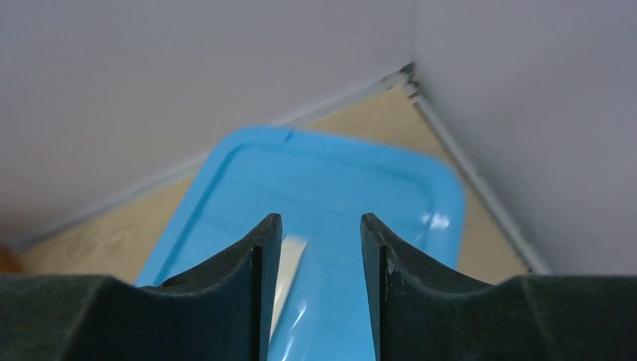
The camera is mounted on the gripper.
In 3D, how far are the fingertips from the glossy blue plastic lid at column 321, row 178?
12.7 cm.

